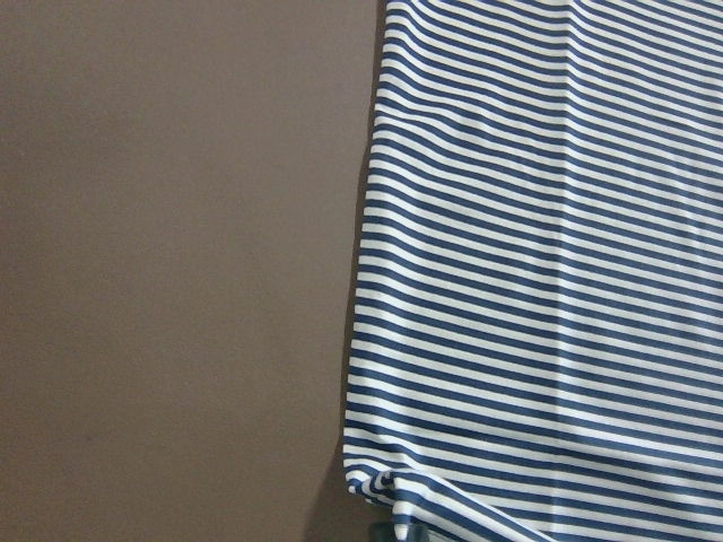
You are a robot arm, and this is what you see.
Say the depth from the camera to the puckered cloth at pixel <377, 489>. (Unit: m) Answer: 0.172 m
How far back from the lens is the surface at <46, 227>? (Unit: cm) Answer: 18.2 cm
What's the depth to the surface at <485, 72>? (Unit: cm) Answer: 22.7 cm
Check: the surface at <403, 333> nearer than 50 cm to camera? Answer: Yes
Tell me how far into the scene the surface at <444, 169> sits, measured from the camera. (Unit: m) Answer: 0.215 m
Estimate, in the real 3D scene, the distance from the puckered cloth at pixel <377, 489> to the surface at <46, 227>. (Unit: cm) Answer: 14.4 cm
